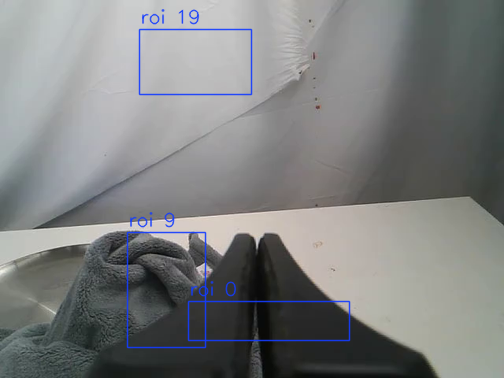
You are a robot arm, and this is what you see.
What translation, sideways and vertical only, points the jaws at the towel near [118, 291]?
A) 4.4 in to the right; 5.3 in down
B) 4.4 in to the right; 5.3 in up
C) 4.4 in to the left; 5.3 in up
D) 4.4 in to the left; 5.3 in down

D)

